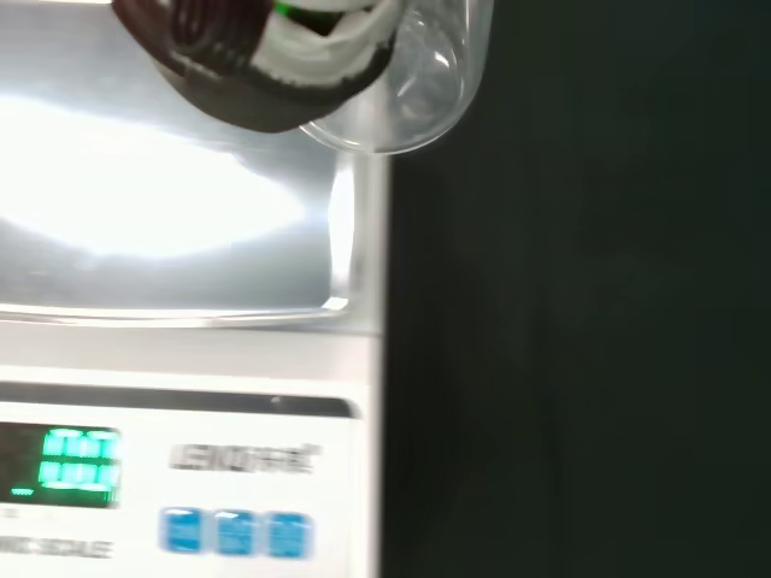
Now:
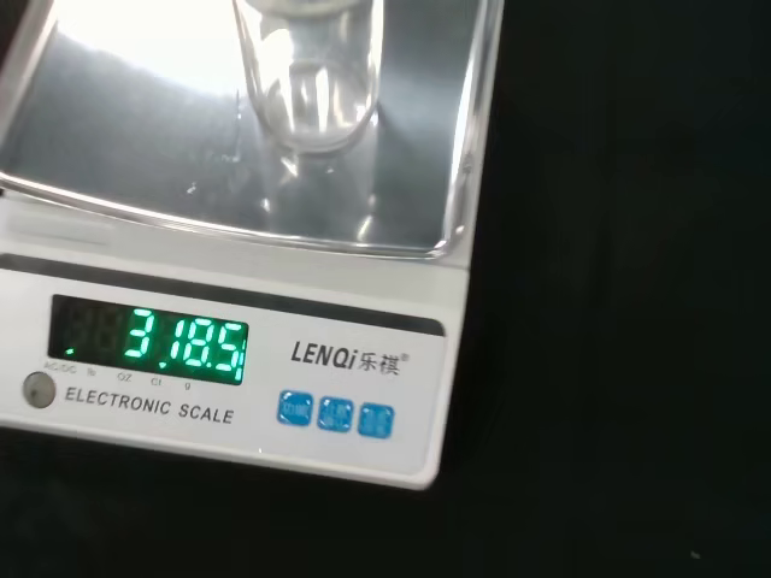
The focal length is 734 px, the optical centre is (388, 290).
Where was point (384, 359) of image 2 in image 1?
[290, 454]
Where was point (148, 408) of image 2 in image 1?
[5, 548]
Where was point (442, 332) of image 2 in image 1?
[356, 414]
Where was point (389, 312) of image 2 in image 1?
[291, 395]
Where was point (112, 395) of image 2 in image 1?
out of view
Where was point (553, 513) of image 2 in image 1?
out of view
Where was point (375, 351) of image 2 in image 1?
[276, 445]
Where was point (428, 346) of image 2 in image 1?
[341, 432]
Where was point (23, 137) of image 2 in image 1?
out of view
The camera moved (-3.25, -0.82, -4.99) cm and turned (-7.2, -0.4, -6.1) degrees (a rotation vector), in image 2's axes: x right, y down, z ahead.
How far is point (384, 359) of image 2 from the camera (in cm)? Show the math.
In image 1: (290, 454)
Lens distortion: small
With the camera's turn undone = (290, 454) rotated by (7.2, 0.4, 6.1) degrees = (285, 349)
Parallax in x = 285 - 384 = -99 px
Pixels from centre = 285 - 388 = -103 px
Depth = (focal length * move right - pixels from centre * move ahead) / parallax = (734 * (-3.25) - (-103) * (-4.99)) / (-99) = (-2385.5 - 513.97) / (-99) = -2899.47 / (-99) = 29.3 cm
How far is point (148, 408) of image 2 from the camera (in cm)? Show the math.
In image 1: (5, 548)
Lens distortion: small
With the camera's turn undone = (5, 548) rotated by (7.2, 0.4, 6.1) degrees = (4, 408)
Parallax in x = 4 - 148 = -144 px
Pixels from centre = 4 - 388 = -384 px
Depth = (focal length * move right - pixels from centre * move ahead) / parallax = (734 * (-3.25) - (-384) * (-4.99)) / (-144) = (-2385.5 - 1916.16) / (-144) = -4301.66 / (-144) = 29.9 cm
